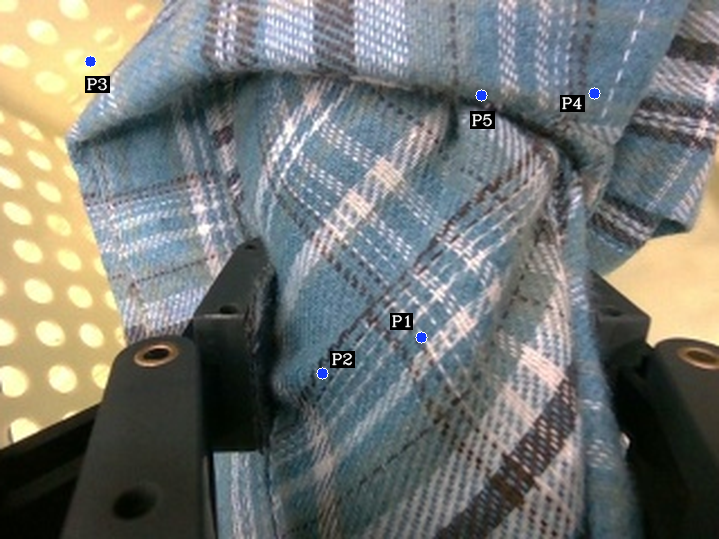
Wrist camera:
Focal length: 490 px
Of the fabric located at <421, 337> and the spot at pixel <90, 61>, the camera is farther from the spot at pixel <90, 61>.
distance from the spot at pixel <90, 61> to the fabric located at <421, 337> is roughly 18cm
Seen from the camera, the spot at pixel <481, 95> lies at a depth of 8cm.
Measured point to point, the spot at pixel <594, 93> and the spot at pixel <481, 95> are 2cm apart.
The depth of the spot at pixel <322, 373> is 8cm.
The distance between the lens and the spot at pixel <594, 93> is 8cm.
